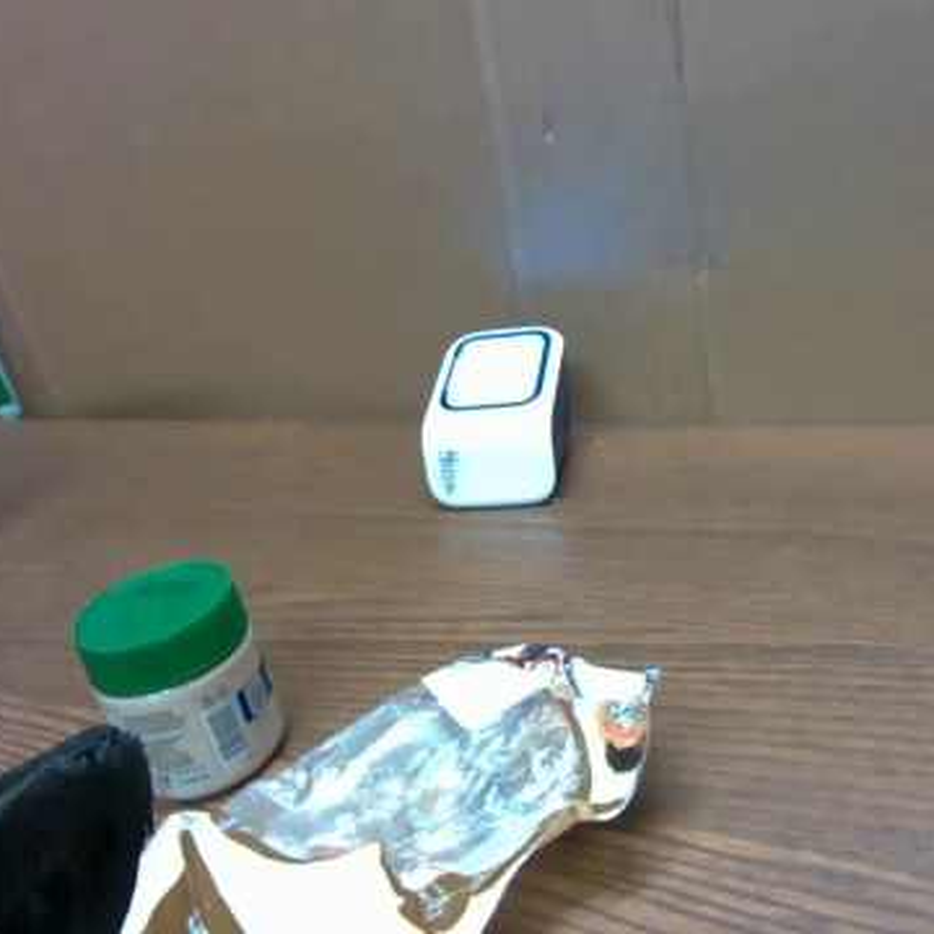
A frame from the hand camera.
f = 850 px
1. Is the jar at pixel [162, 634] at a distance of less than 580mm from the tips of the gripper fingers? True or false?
True.
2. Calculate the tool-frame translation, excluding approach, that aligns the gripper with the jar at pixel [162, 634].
156mm left, then 127mm down.
